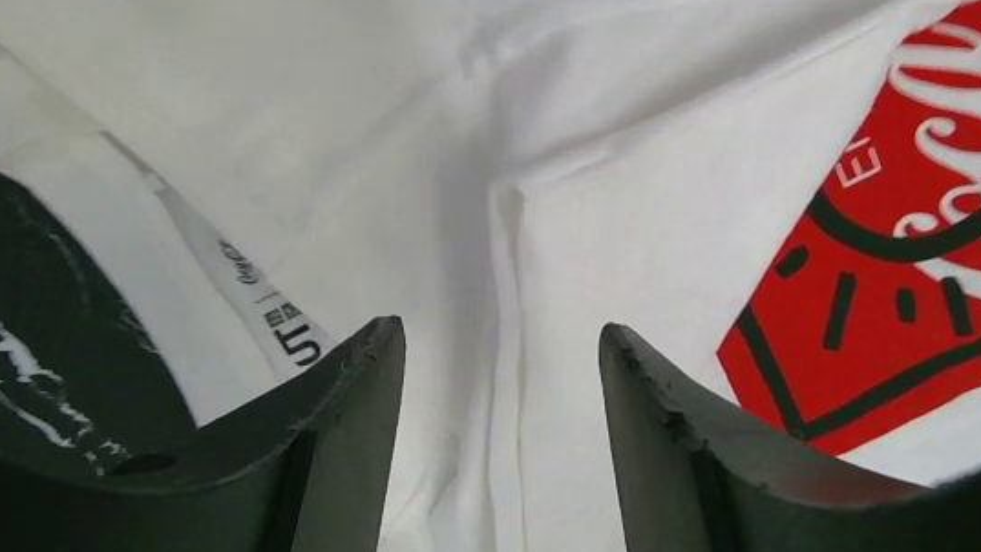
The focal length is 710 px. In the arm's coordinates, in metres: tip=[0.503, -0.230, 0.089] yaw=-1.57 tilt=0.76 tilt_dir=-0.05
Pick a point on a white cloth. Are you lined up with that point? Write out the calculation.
White cloth: at (510, 77)
Going straight down, the gripper lands at: (491, 282)
Gap right in the image ≈ 0.005 m
Gap up in the image ≈ 0.063 m
Image right, in the arm's axes = (cos(yaw), sin(yaw)) = (cos(-1.57), sin(-1.57)) = (0.001, -1.000)
Image up, in the arm's axes = (-sin(yaw), cos(yaw)) = (1.000, 0.001)
Move = gap right · image right + gap up · image up = 0.005 · (0.001, -1.000) + 0.063 · (1.000, 0.001) = (0.063, -0.005) m
Goal = tip + move = (0.503, -0.230) + (0.063, -0.005) = (0.566, -0.235) m
Length of the move = √(0.063² + (-0.005)²) = 0.063 m
Lined up (within 0.02 m)? 0.063 ≥ 0.02, so no
